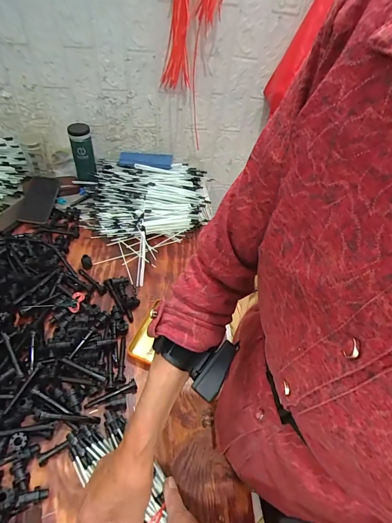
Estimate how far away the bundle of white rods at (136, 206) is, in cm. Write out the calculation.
Opposite edges: (81, 213), (209, 217)
Actual span ~ 39.1 cm
Span in the image = sqrt((209 - 81)**2 + (217 - 213)**2) = 128 px
Focal length ~ 310 px
Distance = focal length * actual span / span in the image = 310 * 39.1 / 128 = 94.7 cm
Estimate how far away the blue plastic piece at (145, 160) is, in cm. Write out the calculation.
Opposite edges: (118, 158), (172, 162)
Actual span ~ 17.0 cm
Span in the image = sqrt((172 - 118)**2 + (162 - 158)**2) = 54 px
Distance = focal length * actual span / span in the image = 310 * 17.0 / 54 = 97.6 cm
